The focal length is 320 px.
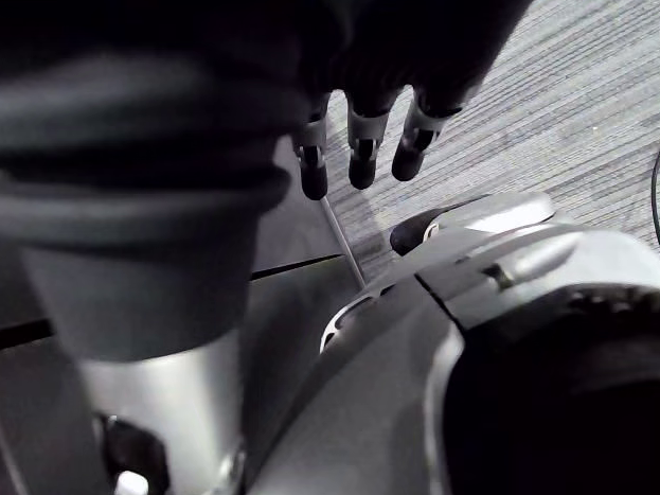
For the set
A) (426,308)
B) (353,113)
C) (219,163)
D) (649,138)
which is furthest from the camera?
(649,138)

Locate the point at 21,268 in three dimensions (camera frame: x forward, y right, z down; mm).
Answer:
(82, -82, 6)

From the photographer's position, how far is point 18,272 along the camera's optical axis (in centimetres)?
8.1

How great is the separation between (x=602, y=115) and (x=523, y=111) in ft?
0.34

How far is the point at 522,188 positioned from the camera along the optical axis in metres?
0.52

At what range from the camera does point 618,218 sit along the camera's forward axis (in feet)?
1.59

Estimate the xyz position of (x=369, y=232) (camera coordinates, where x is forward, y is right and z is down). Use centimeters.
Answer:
(61.6, 7.5, -2.9)

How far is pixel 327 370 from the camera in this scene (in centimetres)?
7.1

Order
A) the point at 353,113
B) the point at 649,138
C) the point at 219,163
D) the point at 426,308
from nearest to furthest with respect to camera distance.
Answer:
the point at 219,163 → the point at 426,308 → the point at 353,113 → the point at 649,138

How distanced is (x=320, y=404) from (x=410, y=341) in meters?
0.02

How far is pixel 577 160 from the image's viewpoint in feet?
1.63

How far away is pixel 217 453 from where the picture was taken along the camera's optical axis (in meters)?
0.07

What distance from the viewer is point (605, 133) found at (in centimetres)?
48.3

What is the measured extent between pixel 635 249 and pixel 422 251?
125 mm

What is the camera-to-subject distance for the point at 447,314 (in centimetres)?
7.3

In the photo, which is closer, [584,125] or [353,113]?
[353,113]

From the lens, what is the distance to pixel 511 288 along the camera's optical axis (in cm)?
7.3

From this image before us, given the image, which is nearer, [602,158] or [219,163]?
[219,163]

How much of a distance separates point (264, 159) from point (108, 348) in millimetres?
45

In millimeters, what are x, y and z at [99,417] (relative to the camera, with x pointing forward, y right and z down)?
(64, -48, 35)

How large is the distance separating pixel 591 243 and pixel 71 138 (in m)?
0.10

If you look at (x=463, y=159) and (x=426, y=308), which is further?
(x=463, y=159)
